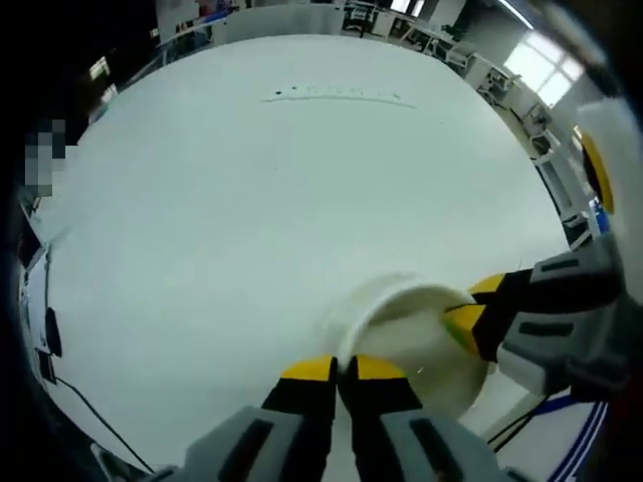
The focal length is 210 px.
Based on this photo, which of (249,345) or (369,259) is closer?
(249,345)

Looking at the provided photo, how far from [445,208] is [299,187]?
0.196 metres

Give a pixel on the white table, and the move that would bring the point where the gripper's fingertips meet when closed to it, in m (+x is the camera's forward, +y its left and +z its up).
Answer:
(251, 201), offset (0.098, 0.093, 0.116)

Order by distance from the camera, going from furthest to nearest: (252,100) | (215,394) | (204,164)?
1. (252,100)
2. (204,164)
3. (215,394)

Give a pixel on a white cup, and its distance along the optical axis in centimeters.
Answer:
[417,346], 13.0 centimeters

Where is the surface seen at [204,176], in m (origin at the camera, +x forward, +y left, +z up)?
(0.224, 0.172, 0.108)

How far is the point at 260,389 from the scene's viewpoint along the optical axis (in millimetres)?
168

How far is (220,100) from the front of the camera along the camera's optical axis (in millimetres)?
275

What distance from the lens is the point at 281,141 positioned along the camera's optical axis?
0.255 metres

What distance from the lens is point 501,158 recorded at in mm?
353

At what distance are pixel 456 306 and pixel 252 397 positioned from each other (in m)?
0.197

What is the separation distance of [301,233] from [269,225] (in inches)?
1.42

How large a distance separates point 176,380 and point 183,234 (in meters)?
0.166

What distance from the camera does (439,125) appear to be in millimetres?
331

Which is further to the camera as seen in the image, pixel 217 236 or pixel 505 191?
pixel 505 191

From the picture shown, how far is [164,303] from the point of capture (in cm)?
17.4

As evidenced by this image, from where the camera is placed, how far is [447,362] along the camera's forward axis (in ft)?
0.418

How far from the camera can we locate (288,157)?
247 millimetres

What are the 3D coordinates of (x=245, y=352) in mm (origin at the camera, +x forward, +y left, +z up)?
(177, 86, -90)
